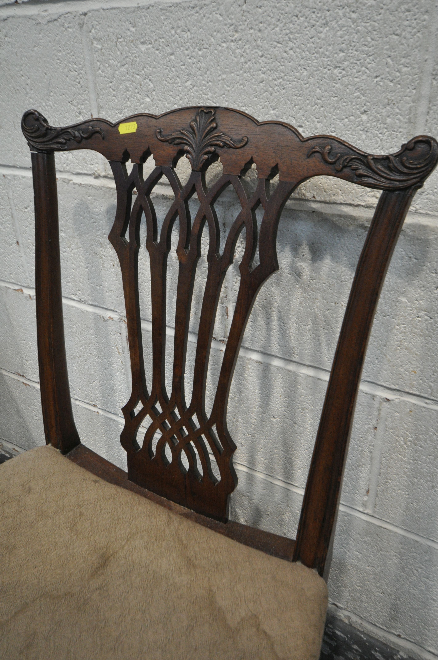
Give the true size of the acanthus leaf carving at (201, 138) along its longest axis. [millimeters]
104 mm
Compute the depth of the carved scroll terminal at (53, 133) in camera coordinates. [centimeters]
74.6 cm
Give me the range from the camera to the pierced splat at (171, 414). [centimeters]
76.6 cm
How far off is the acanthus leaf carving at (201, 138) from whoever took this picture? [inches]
25.7 in
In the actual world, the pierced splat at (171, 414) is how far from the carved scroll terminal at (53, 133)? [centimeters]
40.8 cm
